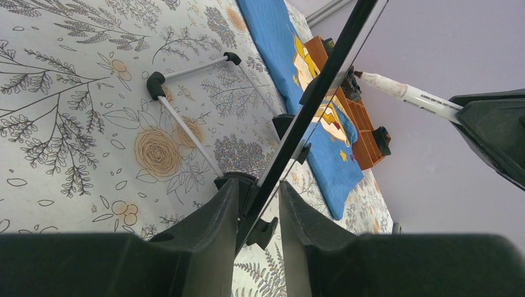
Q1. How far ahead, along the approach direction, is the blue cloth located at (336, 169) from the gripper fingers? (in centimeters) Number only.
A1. 20.4

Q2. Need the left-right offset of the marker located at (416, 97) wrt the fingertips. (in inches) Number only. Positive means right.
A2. 3.7

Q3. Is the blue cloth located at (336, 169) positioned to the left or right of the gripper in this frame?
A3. right

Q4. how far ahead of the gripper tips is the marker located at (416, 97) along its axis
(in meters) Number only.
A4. 0.047

